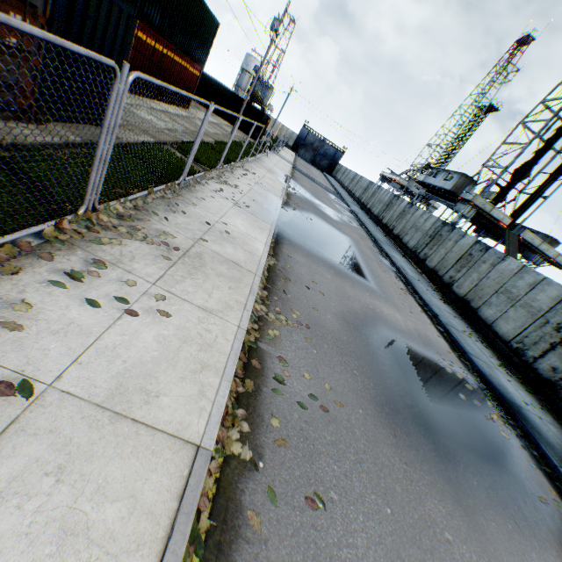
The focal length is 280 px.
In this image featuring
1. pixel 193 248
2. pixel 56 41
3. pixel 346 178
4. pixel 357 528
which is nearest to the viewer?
pixel 56 41

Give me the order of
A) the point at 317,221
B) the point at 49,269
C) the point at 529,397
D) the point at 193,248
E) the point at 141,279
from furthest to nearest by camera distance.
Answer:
the point at 317,221
the point at 529,397
the point at 193,248
the point at 141,279
the point at 49,269

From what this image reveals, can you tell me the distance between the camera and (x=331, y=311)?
6863 millimetres

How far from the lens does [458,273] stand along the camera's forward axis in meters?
15.7

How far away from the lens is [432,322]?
10969 millimetres

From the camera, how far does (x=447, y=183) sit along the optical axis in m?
28.1

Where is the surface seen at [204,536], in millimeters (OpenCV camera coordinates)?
(-607, 2023, 2221)

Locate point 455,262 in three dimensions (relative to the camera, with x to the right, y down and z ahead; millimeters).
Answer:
(10196, -1104, 16438)

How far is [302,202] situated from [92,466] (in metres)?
16.7

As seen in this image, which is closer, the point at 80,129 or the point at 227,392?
the point at 227,392

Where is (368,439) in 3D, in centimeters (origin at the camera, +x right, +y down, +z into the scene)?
(126, 228, 404)

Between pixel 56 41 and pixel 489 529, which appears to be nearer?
pixel 56 41

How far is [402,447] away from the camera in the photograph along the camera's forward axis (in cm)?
429

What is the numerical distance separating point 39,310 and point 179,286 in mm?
1684

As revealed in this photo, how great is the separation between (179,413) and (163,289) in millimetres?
1853

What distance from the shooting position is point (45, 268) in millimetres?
3197

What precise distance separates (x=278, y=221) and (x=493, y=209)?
25.2m

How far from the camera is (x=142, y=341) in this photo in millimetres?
3111

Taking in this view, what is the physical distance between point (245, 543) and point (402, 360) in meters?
5.50

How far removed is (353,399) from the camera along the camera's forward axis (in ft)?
15.1

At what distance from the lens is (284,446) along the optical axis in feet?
10.6

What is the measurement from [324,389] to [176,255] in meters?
3.31

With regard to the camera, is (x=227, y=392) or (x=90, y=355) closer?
(x=90, y=355)
